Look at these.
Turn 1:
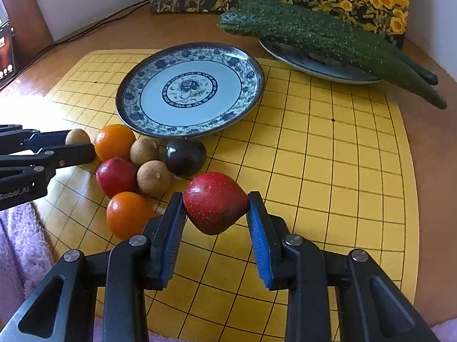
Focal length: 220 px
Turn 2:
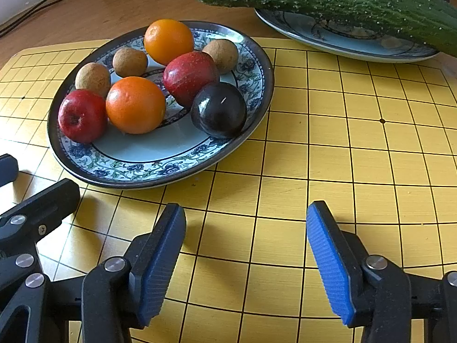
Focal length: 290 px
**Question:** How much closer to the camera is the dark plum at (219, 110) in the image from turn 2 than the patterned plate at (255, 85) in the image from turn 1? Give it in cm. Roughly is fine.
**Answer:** 7

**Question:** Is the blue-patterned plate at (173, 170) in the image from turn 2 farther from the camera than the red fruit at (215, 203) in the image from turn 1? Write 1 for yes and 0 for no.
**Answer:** 1

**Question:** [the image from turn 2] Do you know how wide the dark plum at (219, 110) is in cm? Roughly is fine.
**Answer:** 3

